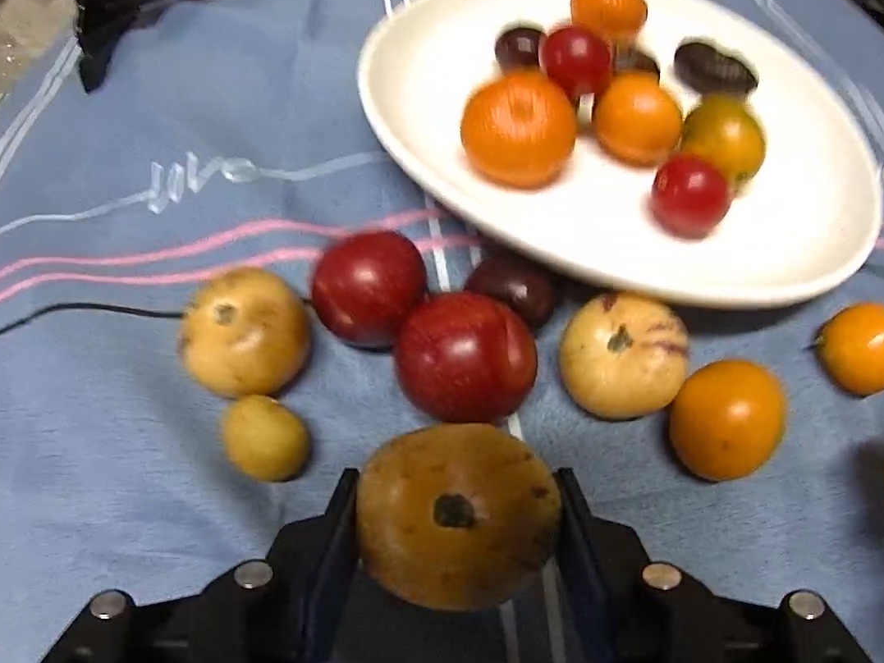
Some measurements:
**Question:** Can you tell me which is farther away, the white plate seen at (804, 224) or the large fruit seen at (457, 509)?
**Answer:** The white plate

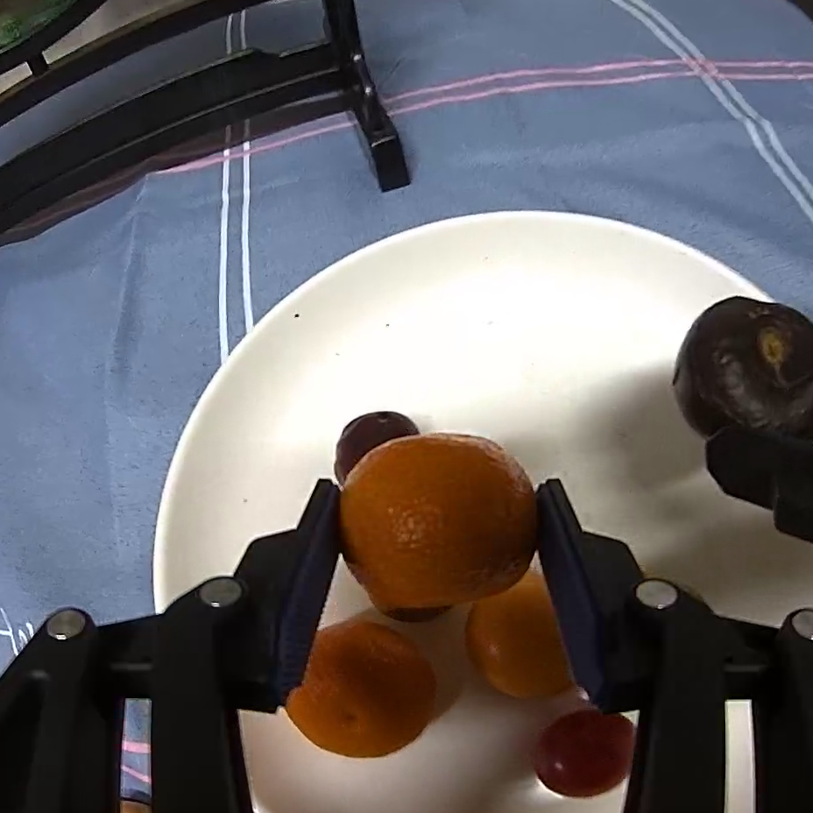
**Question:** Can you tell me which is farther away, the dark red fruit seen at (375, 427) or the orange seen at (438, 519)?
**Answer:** The dark red fruit

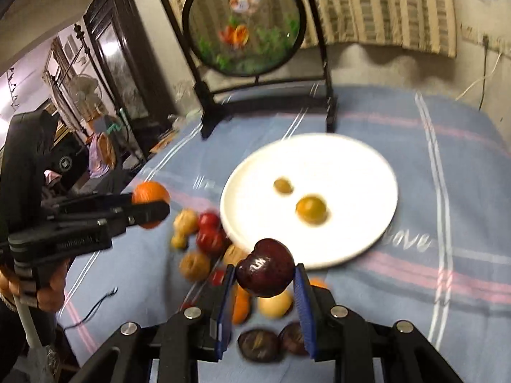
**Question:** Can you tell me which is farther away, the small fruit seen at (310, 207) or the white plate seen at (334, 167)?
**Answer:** The white plate

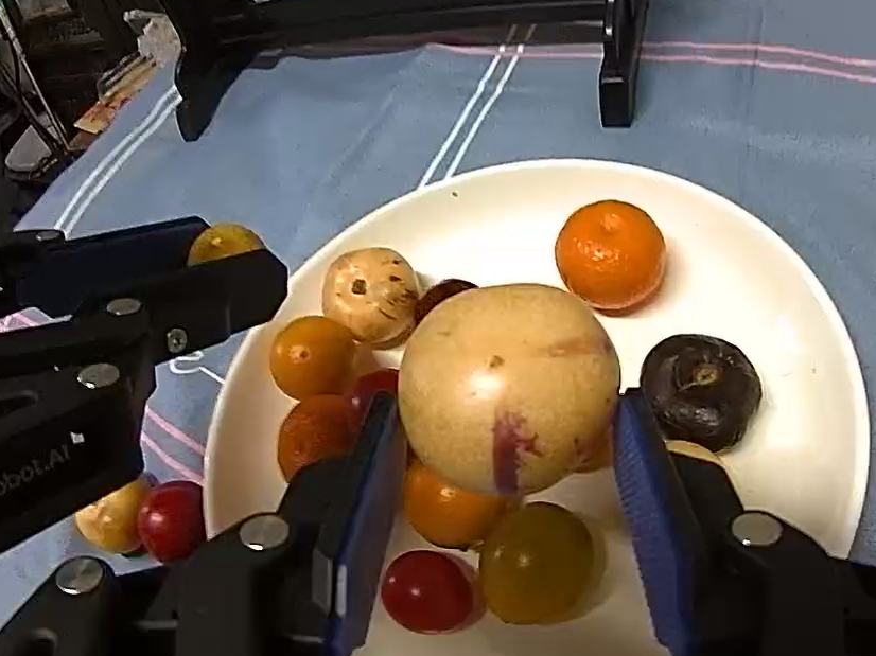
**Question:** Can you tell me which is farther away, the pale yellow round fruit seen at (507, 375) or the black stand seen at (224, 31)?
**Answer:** The black stand

